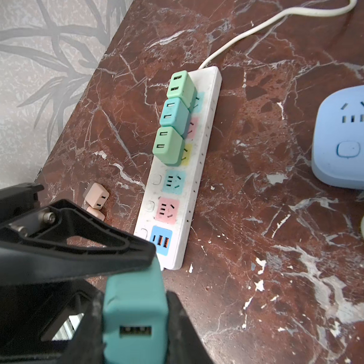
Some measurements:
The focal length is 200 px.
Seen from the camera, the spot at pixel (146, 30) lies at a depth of 51 centimetres.
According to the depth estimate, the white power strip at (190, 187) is 31 centimetres from the camera.
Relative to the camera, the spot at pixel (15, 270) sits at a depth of 8 centimetres.
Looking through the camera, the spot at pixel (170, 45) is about 46 centimetres away.
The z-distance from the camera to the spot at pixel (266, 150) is 31 centimetres.
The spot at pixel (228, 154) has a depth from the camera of 33 centimetres.
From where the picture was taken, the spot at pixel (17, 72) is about 48 centimetres away.
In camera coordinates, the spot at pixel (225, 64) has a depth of 38 centimetres.
